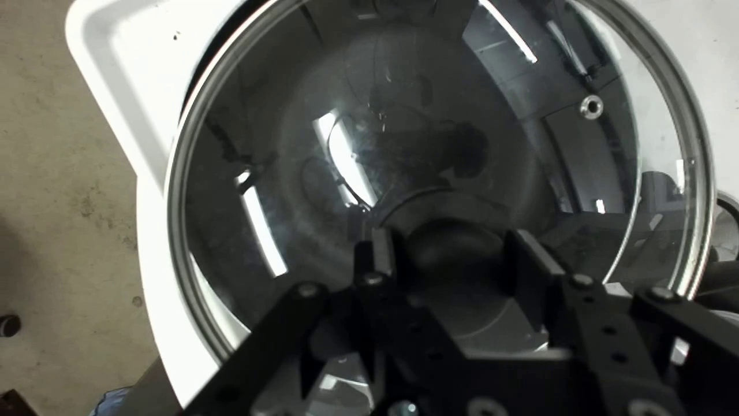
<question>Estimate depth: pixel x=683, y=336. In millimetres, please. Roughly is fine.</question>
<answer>around 106 millimetres</answer>
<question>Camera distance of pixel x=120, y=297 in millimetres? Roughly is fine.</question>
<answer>around 1318 millimetres</answer>
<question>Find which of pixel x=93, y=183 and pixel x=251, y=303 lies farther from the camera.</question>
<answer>pixel x=93, y=183</answer>
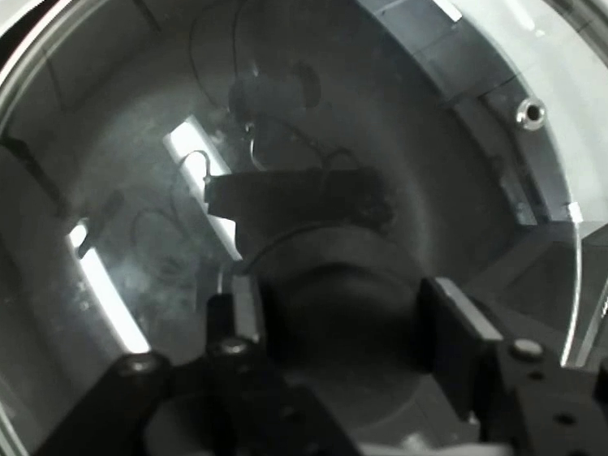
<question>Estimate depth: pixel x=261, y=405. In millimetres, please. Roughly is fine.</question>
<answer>around 100 millimetres</answer>
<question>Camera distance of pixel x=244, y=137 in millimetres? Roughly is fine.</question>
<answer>around 211 millimetres</answer>
